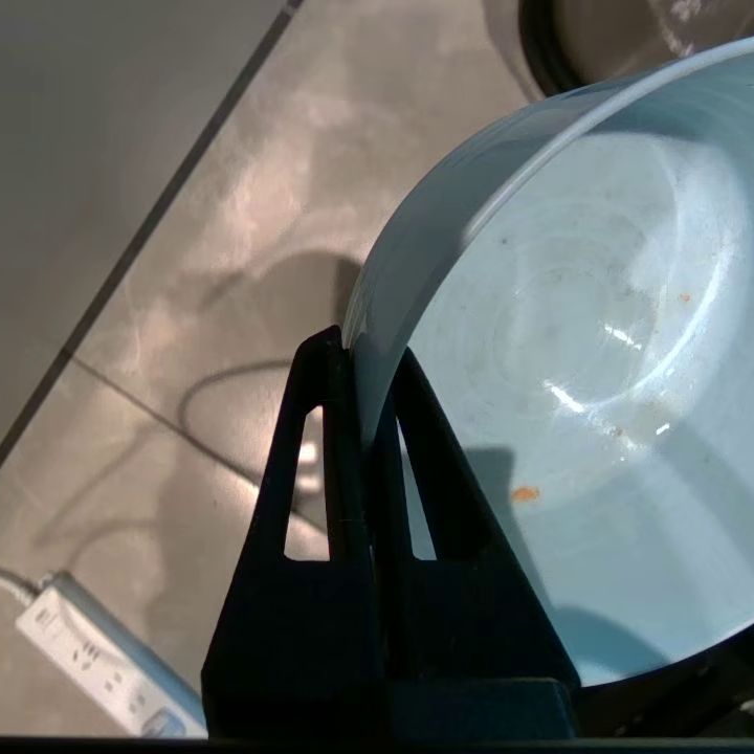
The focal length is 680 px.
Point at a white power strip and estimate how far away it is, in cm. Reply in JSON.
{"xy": [67, 624], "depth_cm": 61.3}
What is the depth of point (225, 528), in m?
0.627
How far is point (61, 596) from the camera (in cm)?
61.3
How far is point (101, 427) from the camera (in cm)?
62.3
